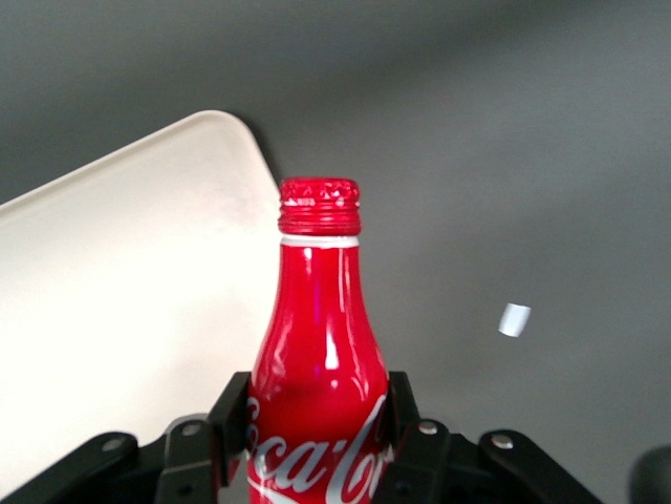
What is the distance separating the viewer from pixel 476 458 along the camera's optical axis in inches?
3.97

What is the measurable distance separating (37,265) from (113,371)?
11.2 cm

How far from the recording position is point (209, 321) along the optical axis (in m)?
0.352

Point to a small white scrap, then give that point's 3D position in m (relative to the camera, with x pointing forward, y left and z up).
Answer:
(513, 318), at (0.363, -0.156, -0.060)

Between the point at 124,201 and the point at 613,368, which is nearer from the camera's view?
the point at 124,201

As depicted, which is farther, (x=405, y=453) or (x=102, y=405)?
(x=102, y=405)

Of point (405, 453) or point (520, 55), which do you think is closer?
point (405, 453)

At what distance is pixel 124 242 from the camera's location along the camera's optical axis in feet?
1.116

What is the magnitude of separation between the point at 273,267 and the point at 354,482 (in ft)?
0.771

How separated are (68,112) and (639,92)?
1.543ft

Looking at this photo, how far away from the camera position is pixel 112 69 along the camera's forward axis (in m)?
0.319

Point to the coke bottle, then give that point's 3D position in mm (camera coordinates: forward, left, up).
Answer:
(318, 366), at (124, 7, -35)

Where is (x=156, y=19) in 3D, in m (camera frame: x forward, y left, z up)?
(0.315, 0.144, 0.183)

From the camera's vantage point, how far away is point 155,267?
34.4 cm

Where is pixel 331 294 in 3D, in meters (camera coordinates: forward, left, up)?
(0.127, 0.003, -0.013)

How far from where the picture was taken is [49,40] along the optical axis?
0.314 meters

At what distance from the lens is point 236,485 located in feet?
1.257

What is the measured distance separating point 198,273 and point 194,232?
35 millimetres

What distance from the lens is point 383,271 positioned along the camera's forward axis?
352mm
